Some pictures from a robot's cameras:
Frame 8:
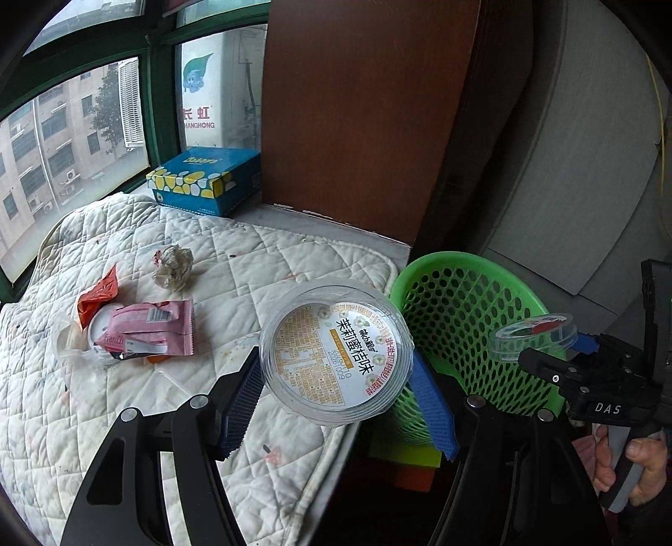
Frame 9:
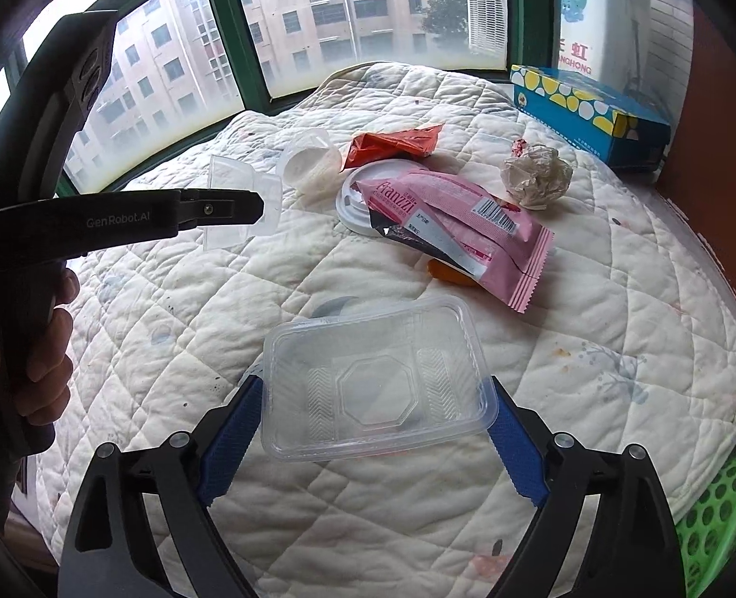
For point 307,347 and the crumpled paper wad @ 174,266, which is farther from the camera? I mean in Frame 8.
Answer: the crumpled paper wad @ 174,266
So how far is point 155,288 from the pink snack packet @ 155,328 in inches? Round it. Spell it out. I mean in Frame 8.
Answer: four inches
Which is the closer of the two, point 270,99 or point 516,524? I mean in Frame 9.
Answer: point 516,524
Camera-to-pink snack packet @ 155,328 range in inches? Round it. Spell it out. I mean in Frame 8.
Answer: nine inches
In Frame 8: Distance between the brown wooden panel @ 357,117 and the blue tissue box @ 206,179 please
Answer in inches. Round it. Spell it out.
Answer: ten inches
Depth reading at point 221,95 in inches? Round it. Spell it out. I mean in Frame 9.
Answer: eighteen inches
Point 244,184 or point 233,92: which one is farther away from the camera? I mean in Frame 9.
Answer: point 233,92
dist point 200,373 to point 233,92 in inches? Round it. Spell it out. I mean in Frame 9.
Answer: twenty-three inches
